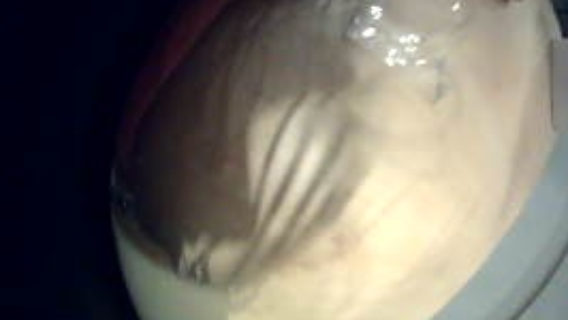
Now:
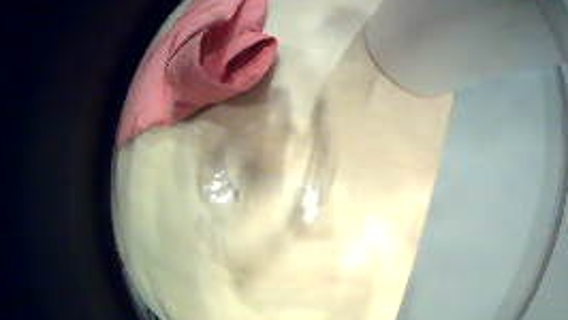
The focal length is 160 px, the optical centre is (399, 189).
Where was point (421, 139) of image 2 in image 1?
[540, 159]
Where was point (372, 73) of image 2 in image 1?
[547, 85]
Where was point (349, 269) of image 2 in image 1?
[454, 264]
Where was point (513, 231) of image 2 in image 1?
[515, 262]
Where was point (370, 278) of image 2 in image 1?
[456, 276]
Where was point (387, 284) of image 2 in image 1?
[456, 284]
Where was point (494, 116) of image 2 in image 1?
hidden
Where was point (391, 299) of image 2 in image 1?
[445, 300]
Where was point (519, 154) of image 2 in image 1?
[545, 200]
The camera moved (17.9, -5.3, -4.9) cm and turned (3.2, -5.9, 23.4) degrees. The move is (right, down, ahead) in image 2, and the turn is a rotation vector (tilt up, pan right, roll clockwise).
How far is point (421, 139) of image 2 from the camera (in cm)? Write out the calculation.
Same point in image 1: (540, 159)
Lens distortion: too large to triangulate
Depth ≈ 23.4 cm
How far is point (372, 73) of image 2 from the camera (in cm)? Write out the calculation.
Same point in image 1: (547, 85)
Lens distortion: too large to triangulate
Depth ≈ 18.0 cm
